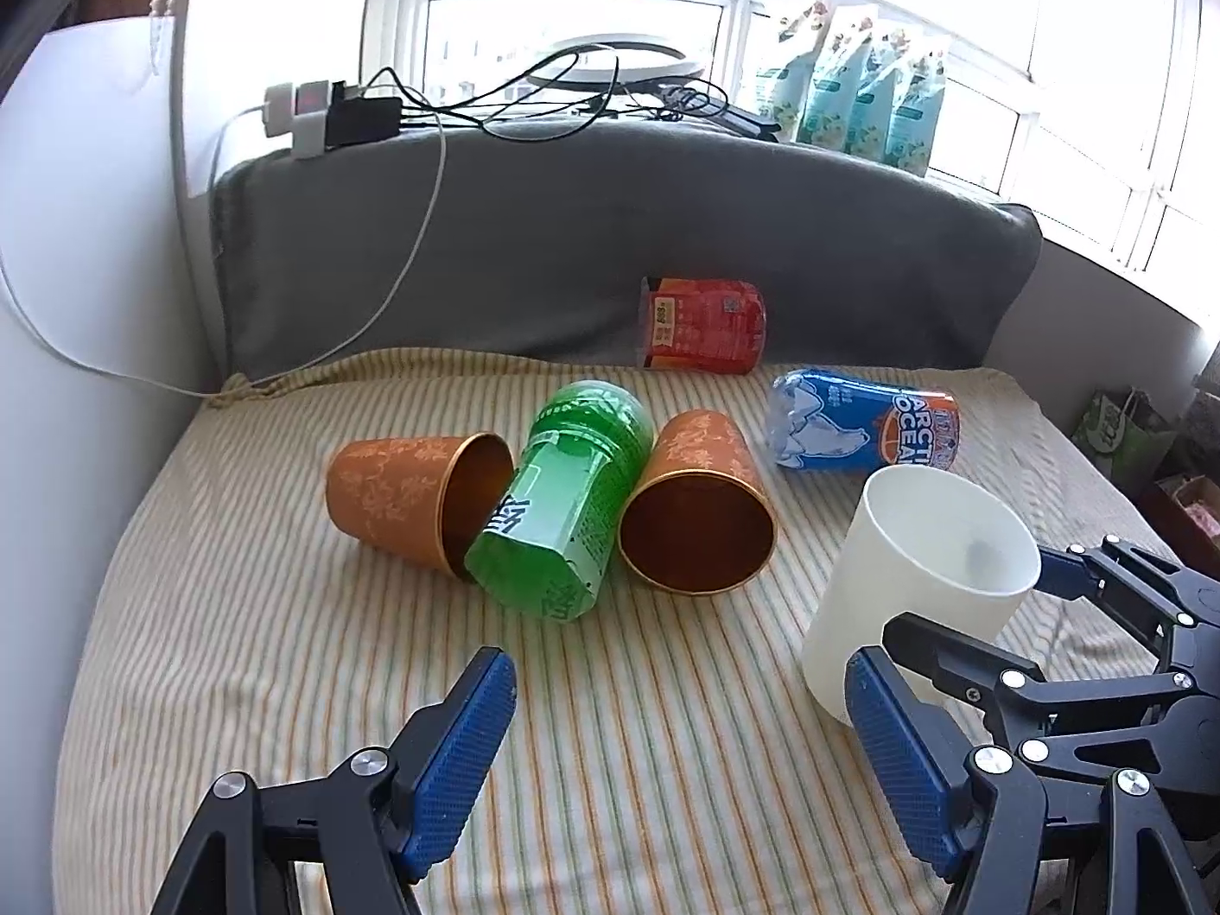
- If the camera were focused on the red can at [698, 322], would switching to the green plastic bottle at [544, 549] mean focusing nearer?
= yes
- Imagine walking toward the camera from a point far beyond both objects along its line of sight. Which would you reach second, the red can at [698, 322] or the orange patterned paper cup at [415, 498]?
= the orange patterned paper cup
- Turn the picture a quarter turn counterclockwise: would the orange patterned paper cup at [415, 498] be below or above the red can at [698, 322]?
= below
